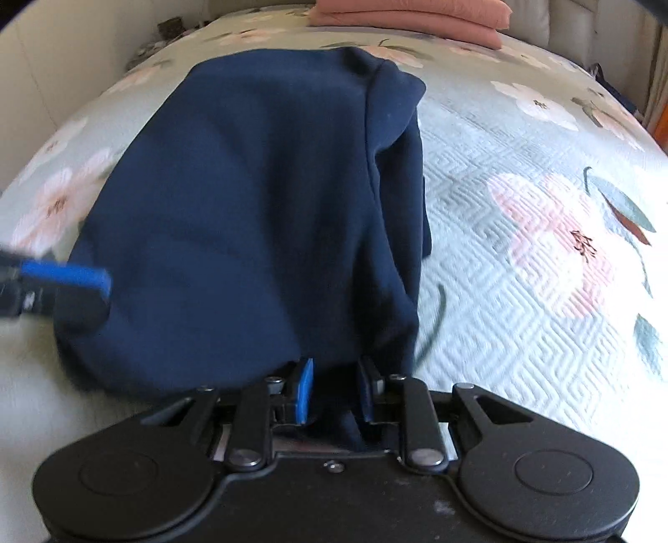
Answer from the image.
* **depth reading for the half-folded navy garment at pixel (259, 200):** 14 cm
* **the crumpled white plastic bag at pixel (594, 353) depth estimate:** not in this picture
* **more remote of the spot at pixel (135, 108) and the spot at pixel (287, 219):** the spot at pixel (135, 108)
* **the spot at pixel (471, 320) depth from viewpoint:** 20 cm
